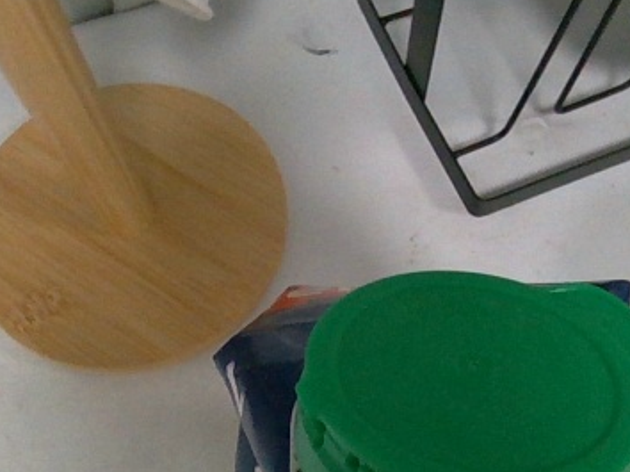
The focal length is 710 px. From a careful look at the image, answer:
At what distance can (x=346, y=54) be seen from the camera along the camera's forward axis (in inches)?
13.10

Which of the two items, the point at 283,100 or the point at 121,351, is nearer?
the point at 121,351

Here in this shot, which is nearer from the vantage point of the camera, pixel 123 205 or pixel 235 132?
pixel 123 205

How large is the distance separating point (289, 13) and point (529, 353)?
30.1 centimetres

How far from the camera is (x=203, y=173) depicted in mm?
291

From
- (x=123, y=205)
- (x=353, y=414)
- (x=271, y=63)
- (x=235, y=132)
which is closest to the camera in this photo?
(x=353, y=414)

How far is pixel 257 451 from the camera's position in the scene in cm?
7.8

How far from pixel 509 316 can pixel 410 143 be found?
0.817 feet

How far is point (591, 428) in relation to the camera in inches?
2.37

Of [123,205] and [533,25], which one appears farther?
[533,25]

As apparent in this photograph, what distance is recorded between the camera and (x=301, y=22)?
0.34 meters

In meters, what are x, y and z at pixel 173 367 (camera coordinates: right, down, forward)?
(-0.054, 0.050, 0.270)

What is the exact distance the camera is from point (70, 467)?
0.25 m

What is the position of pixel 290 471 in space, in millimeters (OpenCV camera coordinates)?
(-2, 24, 70)

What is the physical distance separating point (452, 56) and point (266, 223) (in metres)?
0.12

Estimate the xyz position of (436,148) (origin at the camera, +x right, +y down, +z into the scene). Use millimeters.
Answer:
(53, -37, 308)

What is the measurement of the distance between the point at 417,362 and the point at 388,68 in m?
0.28

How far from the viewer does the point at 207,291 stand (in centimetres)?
27.0

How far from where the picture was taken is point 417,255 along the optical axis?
29.0 cm

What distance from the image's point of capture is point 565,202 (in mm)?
301

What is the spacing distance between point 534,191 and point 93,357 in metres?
0.19

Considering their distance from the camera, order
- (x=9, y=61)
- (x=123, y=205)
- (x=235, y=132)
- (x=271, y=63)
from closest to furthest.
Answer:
1. (x=9, y=61)
2. (x=123, y=205)
3. (x=235, y=132)
4. (x=271, y=63)
